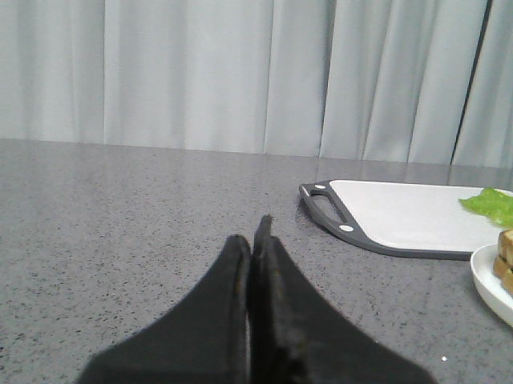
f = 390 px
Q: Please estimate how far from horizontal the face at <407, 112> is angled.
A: 88 deg.
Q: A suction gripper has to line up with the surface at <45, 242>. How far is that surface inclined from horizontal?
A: 0 deg.
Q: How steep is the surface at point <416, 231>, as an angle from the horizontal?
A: 0 deg.
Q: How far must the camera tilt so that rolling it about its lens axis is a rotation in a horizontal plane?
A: 72 deg.
